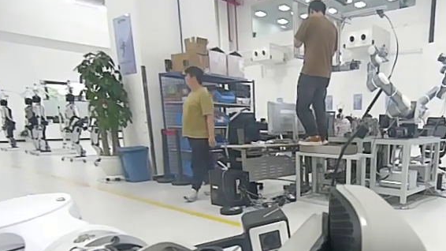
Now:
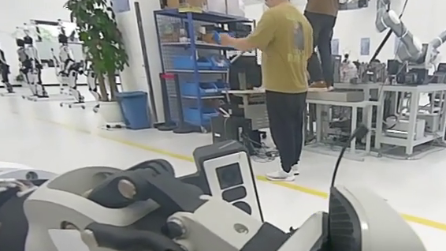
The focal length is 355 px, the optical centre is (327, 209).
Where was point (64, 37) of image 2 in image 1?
[71, 96]
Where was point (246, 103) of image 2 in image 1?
[244, 156]
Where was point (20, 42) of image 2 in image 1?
[28, 100]
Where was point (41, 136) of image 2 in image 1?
[41, 190]
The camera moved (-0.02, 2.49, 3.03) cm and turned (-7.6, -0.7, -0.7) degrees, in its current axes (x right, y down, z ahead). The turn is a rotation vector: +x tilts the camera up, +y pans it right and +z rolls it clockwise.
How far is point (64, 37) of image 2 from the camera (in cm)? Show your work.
Match in image 1: (71, 96)
Lens distortion: small
Without the rotation = (71, 96) rotated by (7.6, 0.7, 0.7) degrees = (66, 40)
Shift in y = 40 - 37 = 3 px, too small to triangulate
Depth by eye ≈ 583.8 cm
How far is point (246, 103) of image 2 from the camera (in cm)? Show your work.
Match in image 1: (244, 156)
Lens distortion: small
Without the rotation = (244, 156) rotated by (7.6, 0.7, 0.7) degrees = (247, 106)
Shift in y = 106 - 103 = 3 px, too small to triangulate
Depth by eye ≈ 392.3 cm
